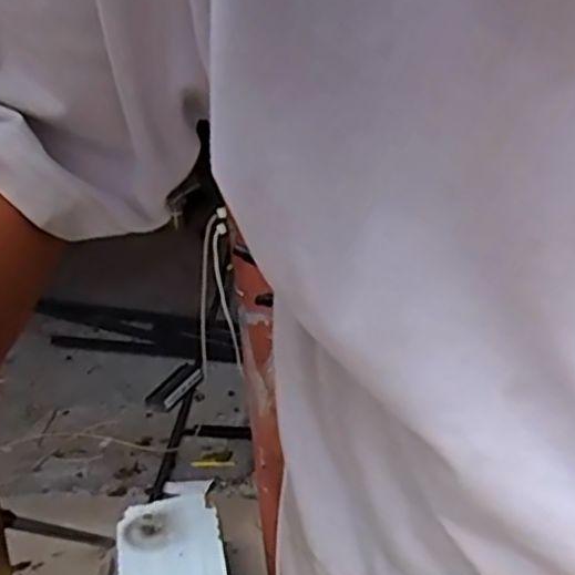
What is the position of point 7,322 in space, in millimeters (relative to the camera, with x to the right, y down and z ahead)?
(-103, 13, 270)

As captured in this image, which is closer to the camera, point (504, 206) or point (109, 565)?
point (504, 206)

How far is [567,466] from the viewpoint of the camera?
214 millimetres

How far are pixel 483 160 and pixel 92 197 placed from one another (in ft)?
0.540

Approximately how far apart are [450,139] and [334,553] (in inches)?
9.69

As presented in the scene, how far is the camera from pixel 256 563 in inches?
60.88

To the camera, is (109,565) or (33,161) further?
(109,565)

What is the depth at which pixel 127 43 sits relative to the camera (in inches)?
8.85

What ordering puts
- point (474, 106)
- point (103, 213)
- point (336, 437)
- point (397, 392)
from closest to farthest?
point (474, 106) → point (397, 392) → point (103, 213) → point (336, 437)

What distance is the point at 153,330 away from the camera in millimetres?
2737

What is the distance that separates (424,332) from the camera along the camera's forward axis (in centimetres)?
20.1

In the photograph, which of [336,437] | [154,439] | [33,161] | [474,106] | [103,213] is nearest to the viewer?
[474,106]

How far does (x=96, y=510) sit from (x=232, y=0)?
6.097 feet

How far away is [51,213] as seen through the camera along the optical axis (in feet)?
0.905

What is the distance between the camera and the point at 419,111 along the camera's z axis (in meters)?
0.176

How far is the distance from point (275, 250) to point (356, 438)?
15.1cm

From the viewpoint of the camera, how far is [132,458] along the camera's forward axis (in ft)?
6.630

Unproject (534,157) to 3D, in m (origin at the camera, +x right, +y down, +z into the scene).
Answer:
(0.056, -0.029, 0.173)

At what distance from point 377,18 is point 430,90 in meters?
0.020

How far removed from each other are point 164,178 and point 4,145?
0.058 m

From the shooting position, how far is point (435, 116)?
175 mm

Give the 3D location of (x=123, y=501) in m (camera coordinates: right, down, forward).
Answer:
(-0.416, 0.542, 1.837)
